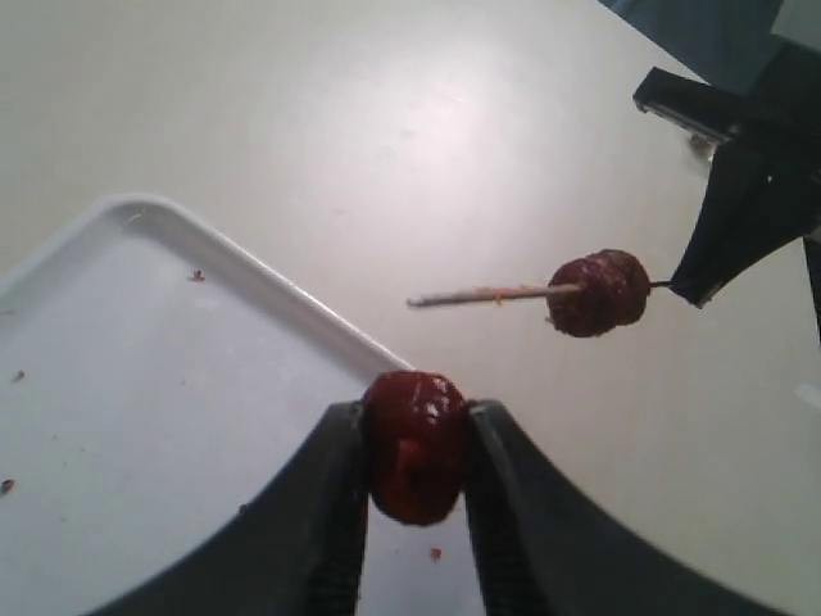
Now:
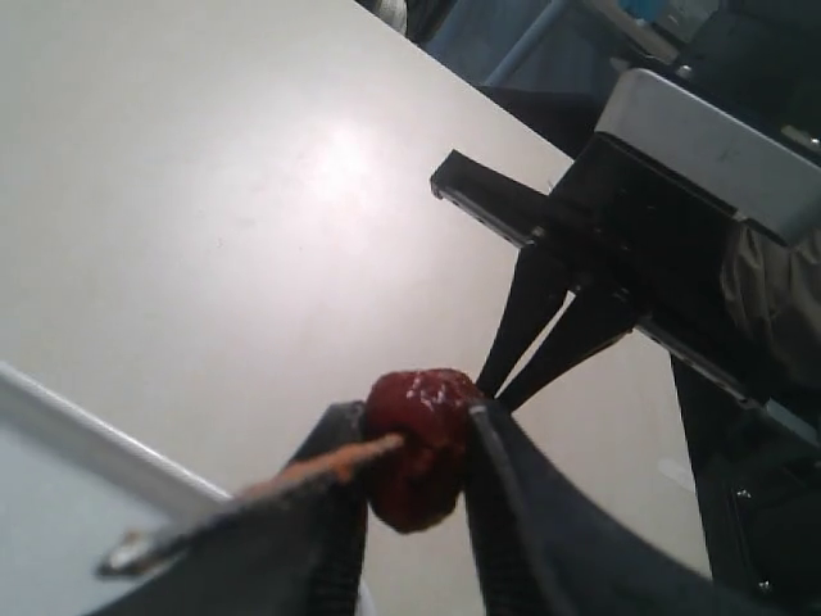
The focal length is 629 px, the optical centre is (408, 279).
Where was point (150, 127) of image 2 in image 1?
[323, 44]
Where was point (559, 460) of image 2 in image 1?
[698, 373]
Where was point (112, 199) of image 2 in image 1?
[297, 108]
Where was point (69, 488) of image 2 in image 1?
[287, 344]
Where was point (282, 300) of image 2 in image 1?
[442, 207]
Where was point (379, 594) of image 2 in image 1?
hidden
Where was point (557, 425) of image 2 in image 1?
[695, 342]
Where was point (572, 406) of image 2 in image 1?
[711, 326]
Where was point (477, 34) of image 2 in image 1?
out of view
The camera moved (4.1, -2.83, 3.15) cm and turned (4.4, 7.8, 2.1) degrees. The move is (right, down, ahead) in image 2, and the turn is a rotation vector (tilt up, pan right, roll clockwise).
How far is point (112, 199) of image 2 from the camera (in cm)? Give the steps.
Match in image 1: (297, 108)
Lens distortion: small
With the camera's turn undone = (297, 108) rotated by (-4.4, -7.8, -2.1) degrees = (203, 160)
Shift in x = 203 - 112 = 91 px
Pixels from centre = 203 - 408 = -205 px
Depth = (focal length · move right - pixels from centre · move ahead) / shift = (629 · 4.1 - (-205) · 3.15) / 91 = (2578.9 - (-645.75)) / 91 = 3224.65 / 91 = 35.4 cm
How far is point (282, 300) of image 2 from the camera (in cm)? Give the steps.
Match in image 1: (442, 207)
Lens distortion: small
With the camera's turn undone = (442, 207) rotated by (-4.4, -7.8, -2.1) degrees = (354, 256)
Shift in x = 354 - 282 = 72 px
Pixels from centre = 354 - 408 = -54 px
Depth = (focal length · move right - pixels from centre · move ahead) / shift = (629 · 4.1 - (-54) · 3.15) / 72 = (2578.9 - (-170.1)) / 72 = 2749 / 72 = 38.2 cm
